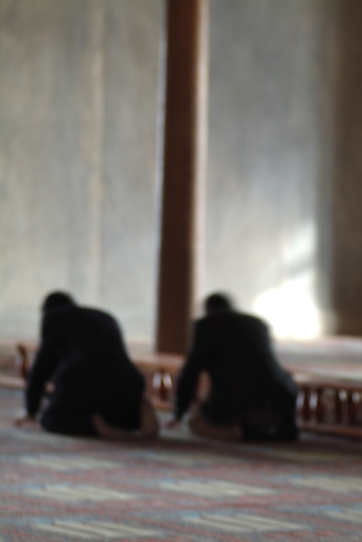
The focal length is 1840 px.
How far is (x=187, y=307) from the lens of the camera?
54.7 feet

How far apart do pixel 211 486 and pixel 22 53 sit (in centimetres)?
1633

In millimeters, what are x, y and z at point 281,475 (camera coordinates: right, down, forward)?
(502, 1024, 9219)

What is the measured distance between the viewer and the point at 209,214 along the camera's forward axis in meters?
28.1

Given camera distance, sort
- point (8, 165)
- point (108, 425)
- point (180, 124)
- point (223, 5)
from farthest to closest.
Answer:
point (223, 5) > point (8, 165) > point (180, 124) > point (108, 425)

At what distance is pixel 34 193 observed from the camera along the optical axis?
24672mm

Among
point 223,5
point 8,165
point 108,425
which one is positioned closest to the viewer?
point 108,425

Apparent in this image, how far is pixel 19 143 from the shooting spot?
80.3 ft

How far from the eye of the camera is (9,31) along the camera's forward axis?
24.0 meters

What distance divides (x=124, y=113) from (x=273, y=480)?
57.7 feet

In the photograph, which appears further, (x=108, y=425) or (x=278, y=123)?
(x=278, y=123)

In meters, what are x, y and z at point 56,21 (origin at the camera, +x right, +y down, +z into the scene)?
(-1.69, -3.38, 24.92)

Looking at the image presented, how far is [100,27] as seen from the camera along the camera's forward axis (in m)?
25.6

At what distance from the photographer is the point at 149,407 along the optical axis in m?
11.5

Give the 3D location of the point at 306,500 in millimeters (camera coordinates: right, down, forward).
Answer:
(549, 1001, 8039)

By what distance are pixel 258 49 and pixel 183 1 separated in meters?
12.4

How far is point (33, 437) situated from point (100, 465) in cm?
178

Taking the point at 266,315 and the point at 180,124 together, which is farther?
the point at 266,315

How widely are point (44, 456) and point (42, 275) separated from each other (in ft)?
48.7

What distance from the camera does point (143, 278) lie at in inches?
1057

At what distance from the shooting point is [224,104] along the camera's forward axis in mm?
28594

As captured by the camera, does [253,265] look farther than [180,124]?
Yes

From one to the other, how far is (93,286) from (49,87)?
9.55 feet
